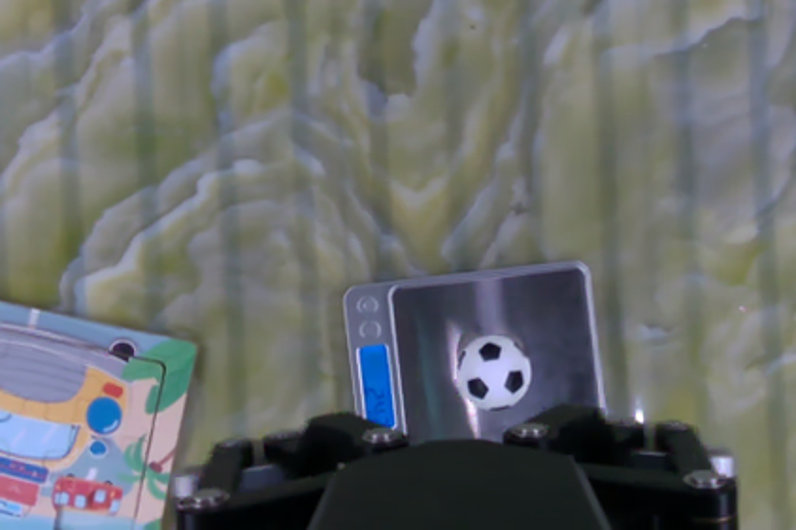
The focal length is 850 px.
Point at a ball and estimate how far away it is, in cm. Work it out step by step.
Location: (495, 363)
Edges: (493, 336), (493, 410)
Size in pixels = 410 - 336 = 74 px
Real size ≈ 3.6 cm
Depth = focal length × real size / size in pixels = 850 × 3.6 / 74 = 41.4 cm
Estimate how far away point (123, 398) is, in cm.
43.9
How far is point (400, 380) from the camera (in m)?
0.432
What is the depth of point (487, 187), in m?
0.444
